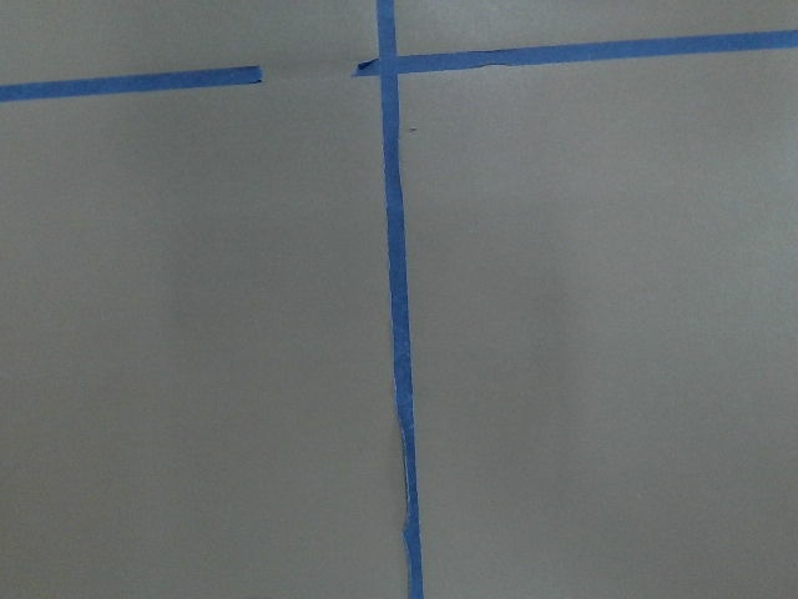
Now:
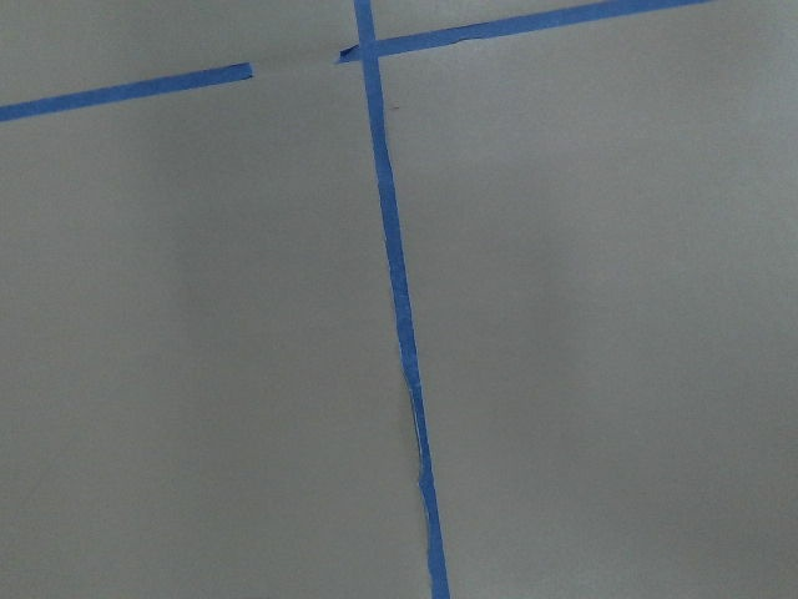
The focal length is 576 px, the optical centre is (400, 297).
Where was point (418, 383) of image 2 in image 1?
[411, 425]
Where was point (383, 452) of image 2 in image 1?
[368, 496]
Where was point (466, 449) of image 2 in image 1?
[457, 500]
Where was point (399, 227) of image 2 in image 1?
[405, 257]
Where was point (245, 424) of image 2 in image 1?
[221, 454]
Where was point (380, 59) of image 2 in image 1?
[400, 76]
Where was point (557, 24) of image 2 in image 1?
[590, 57]
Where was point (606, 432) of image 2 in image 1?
[607, 493]
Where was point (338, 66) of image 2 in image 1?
[354, 80]
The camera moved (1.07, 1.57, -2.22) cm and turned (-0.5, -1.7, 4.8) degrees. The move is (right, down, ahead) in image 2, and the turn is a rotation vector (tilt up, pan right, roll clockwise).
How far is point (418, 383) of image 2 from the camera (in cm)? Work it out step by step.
In image 1: (411, 425)
Lens distortion: small
Without the rotation = (411, 425) rotated by (0.5, 1.7, -4.8) degrees = (439, 418)
Shift in y = 418 - 383 = 35 px
Pixels from centre = 418 - 297 = 121 px
Depth = (focal length * move down - pixels from centre * move ahead) / shift = (576 * 1.57 - 121 * (-2.22)) / 35 = (904.32 - (-268.62)) / 35 = 1172.94 / 35 = 33.5 cm
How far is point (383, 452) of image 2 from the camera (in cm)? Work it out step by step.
In image 1: (368, 496)
Lens distortion: small
Without the rotation = (368, 496) rotated by (0.5, 1.7, -4.8) degrees = (402, 491)
Shift in y = 491 - 452 = 39 px
Pixels from centre = 491 - 297 = 194 px
Depth = (focal length * move down - pixels from centre * move ahead) / shift = (576 * 1.57 - 194 * (-2.22)) / 39 = (904.32 - (-430.68)) / 39 = 1335 / 39 = 34.2 cm
